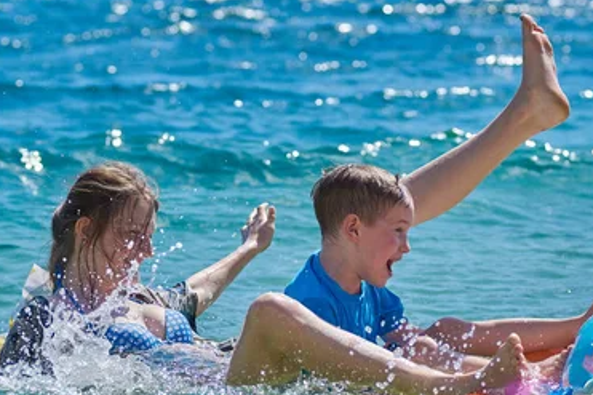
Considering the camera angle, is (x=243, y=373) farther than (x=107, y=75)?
No

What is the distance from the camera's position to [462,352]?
11.1m

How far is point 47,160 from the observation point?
21.2 m

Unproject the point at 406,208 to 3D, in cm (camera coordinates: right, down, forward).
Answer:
(38, 4, 1031)

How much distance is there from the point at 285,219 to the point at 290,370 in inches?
314

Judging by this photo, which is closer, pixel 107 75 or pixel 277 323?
pixel 277 323

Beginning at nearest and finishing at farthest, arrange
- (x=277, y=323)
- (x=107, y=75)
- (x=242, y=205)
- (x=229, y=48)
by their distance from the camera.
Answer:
(x=277, y=323) → (x=242, y=205) → (x=107, y=75) → (x=229, y=48)

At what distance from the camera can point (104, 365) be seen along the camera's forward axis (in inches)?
405

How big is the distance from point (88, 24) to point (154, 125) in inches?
755

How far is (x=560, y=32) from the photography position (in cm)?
4267

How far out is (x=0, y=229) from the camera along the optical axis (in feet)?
56.5

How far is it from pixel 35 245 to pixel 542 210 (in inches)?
146

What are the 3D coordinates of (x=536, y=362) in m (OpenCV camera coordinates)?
(0.88, 0.60, 11.02)

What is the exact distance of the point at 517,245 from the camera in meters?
16.6

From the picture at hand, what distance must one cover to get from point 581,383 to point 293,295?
3.66 feet

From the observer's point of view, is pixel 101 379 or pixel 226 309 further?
pixel 226 309

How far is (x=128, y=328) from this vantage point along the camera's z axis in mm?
10373

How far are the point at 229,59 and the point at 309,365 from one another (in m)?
25.1

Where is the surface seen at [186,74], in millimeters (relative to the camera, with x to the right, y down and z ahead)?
(-1174, -1310, 31955)

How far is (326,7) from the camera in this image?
170 ft

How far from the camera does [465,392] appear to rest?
944cm

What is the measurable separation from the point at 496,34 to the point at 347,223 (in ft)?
106

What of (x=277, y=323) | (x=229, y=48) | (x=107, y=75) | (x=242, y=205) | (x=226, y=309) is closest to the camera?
(x=277, y=323)
